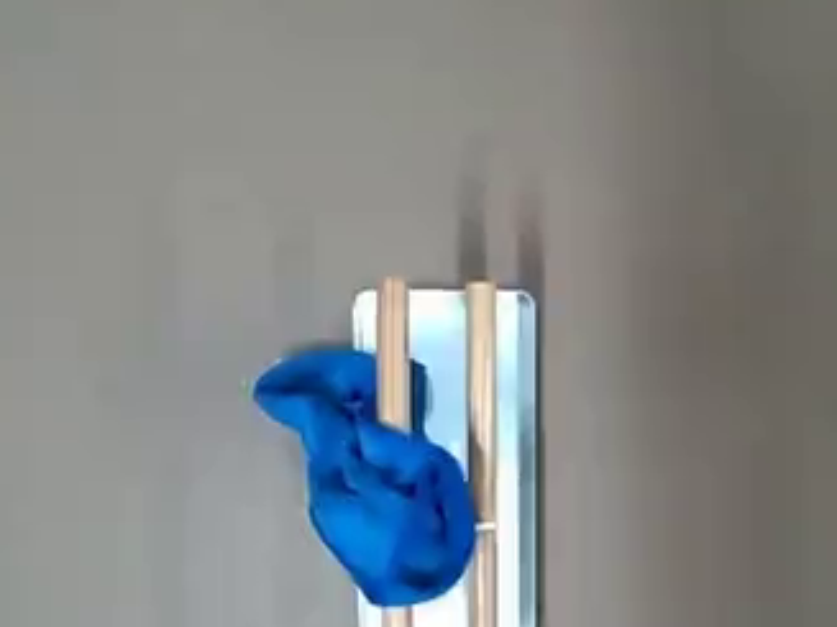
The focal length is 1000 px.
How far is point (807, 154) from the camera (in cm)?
58.9
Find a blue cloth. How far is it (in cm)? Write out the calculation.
Pixel: (392, 510)
Edge pixels: (311, 501), (434, 443)
Size in the image = √((434 - 311)² + (501 - 443)²) = 136 px
Physical size ≈ 6.6 cm
Distance from the camera = focal length · physical size / size in the image = 1000 · 6.6 / 136 = 48.5 cm
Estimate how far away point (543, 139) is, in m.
0.58
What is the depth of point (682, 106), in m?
0.58
